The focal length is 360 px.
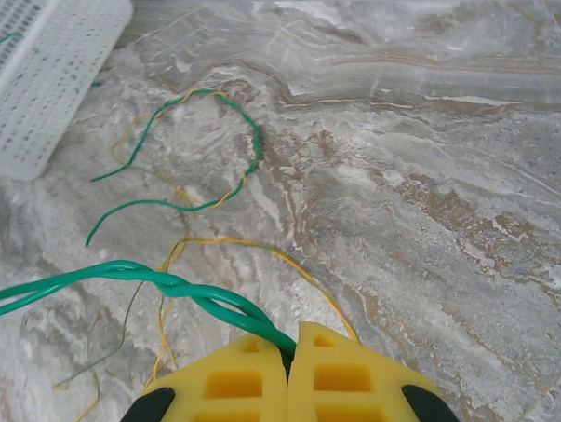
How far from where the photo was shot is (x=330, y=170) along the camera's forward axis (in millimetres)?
318

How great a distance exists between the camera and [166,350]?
308 mm

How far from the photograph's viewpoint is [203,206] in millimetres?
349

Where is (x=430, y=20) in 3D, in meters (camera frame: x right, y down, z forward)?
(0.142, -0.180, 0.340)

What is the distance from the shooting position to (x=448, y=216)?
0.27 meters

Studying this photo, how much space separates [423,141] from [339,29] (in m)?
0.16

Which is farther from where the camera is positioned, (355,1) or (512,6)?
(355,1)

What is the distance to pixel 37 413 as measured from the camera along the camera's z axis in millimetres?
328

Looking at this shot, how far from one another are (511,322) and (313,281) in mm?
137

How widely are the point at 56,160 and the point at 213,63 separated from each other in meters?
0.23

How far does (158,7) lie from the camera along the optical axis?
0.49m

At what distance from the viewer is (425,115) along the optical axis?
0.31 meters

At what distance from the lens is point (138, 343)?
32.0 centimetres

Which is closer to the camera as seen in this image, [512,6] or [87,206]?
[512,6]

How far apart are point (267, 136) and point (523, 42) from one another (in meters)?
0.23

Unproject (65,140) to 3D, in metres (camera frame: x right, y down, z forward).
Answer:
(-0.272, -0.089, 0.456)

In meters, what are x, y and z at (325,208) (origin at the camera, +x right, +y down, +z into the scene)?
(0.038, -0.002, 0.307)

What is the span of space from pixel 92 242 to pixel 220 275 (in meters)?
0.16

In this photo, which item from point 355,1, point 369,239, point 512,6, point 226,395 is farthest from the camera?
point 355,1

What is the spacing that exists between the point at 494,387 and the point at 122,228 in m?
0.34

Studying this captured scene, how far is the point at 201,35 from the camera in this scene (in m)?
0.44

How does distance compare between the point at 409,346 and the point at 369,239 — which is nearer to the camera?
the point at 409,346

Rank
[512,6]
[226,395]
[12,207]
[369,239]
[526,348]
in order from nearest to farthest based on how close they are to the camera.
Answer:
[226,395] < [526,348] < [369,239] < [512,6] < [12,207]
